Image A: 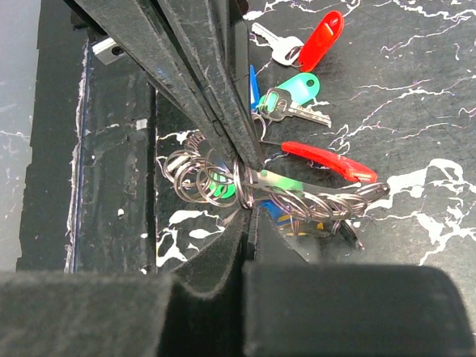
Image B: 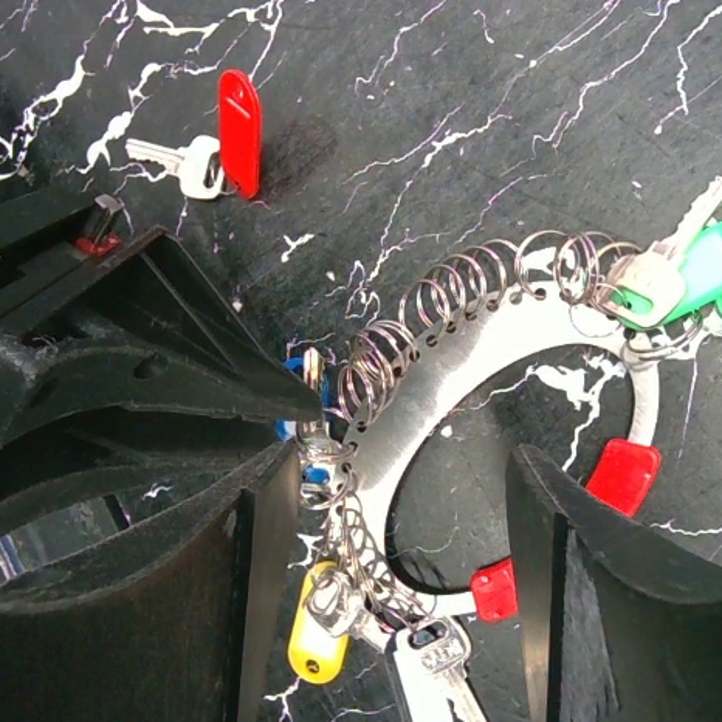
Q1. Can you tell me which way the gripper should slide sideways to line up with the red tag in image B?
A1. left

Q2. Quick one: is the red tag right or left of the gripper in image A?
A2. right

